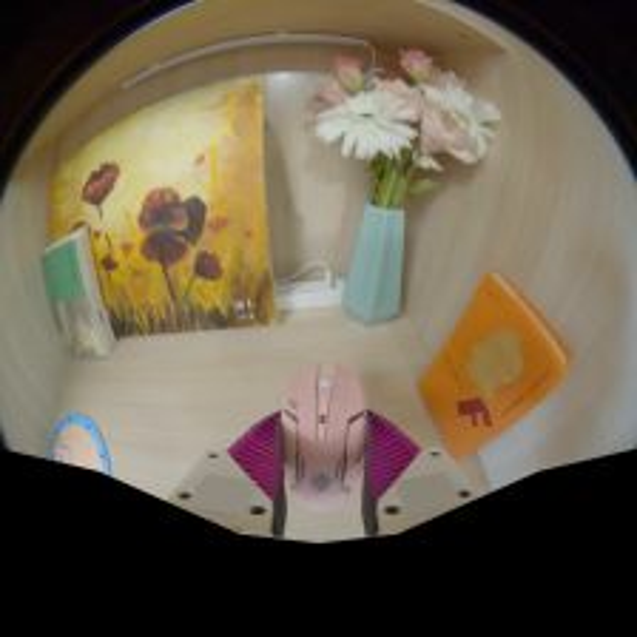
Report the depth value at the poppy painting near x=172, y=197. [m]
Around 0.275 m
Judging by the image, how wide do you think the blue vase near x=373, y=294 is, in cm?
Around 7.4 cm
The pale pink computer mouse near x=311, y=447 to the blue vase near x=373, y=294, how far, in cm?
Around 26.0 cm
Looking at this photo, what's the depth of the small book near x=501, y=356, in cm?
Around 18.5 cm
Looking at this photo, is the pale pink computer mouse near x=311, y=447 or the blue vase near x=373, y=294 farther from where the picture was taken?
The blue vase
